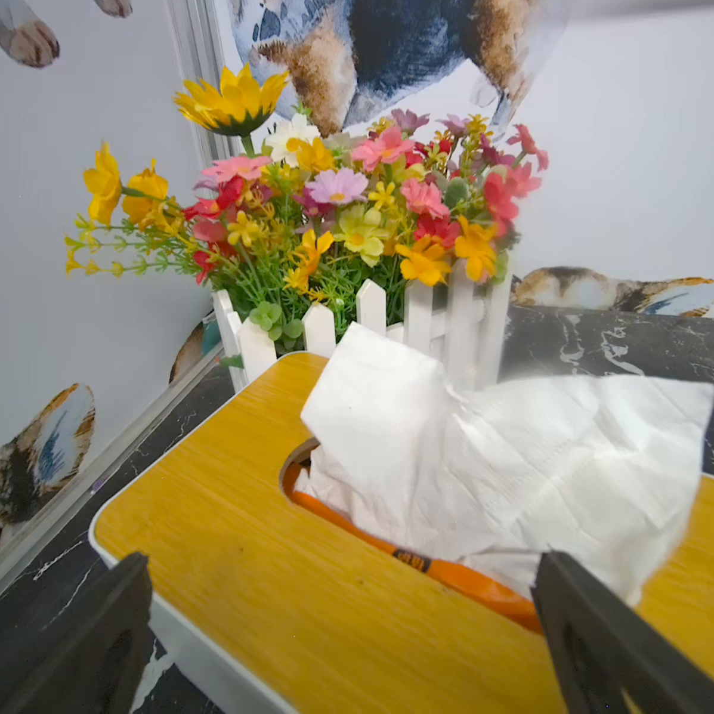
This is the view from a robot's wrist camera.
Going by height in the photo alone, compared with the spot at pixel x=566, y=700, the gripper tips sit higher.
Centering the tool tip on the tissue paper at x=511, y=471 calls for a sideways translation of 4 centimetres right.
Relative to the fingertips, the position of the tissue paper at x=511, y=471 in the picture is higher.
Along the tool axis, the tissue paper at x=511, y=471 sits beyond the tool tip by 2 centimetres.
